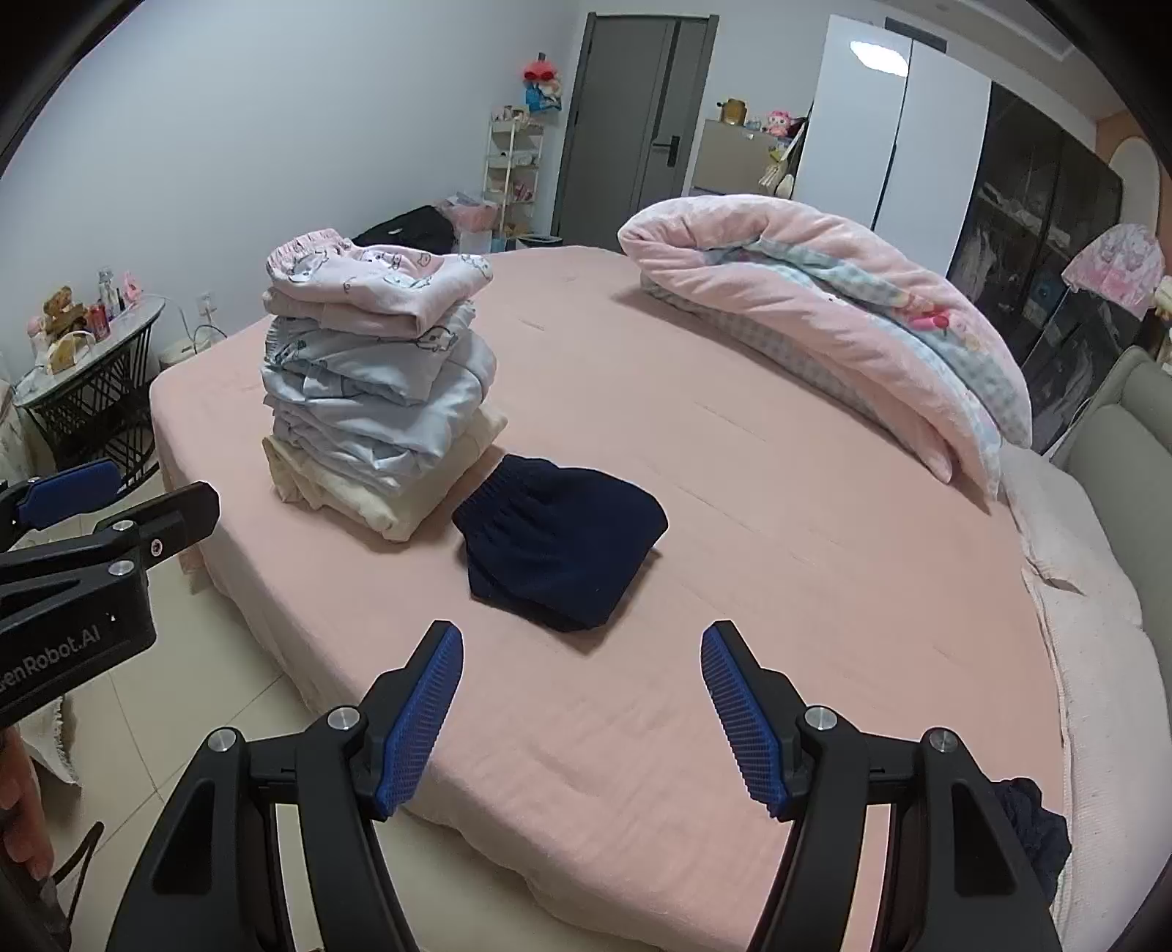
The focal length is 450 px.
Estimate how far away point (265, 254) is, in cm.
144.6
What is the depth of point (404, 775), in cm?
6.8
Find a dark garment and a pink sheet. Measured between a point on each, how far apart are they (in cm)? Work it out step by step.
Dark garment: at (559, 543), depth ≈ 34.4 cm
Pink sheet: at (584, 761), depth ≈ 25.9 cm
Difference in the image plane ≈ 13.9 cm
Depth difference = 34.4 − 25.9 = 8.5 cm
Distance = √(difference in the image plane² + depth difference²) = √(13.9² + 8.5²) = 16.3 cm
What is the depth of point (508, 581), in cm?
32.8
